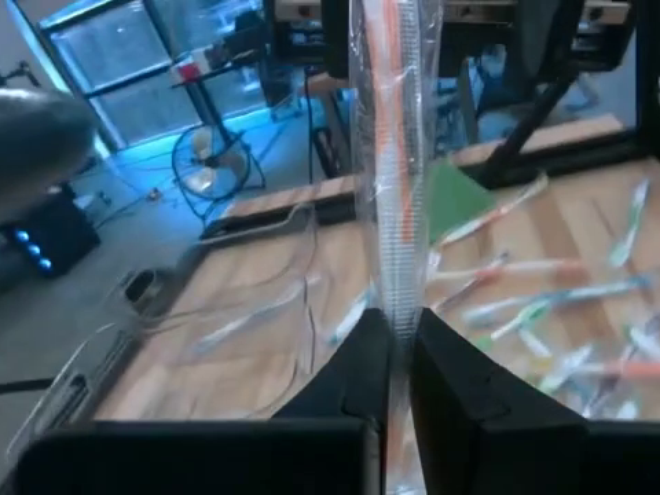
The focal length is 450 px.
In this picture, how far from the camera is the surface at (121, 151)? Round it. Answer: About 4.96 metres.
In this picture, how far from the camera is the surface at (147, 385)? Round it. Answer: About 0.56 metres.
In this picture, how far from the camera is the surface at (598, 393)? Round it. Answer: About 0.33 metres.
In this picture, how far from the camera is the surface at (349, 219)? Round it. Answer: About 0.73 metres.
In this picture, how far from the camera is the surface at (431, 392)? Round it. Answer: About 0.08 metres.
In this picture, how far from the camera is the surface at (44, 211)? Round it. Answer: About 3.52 metres.
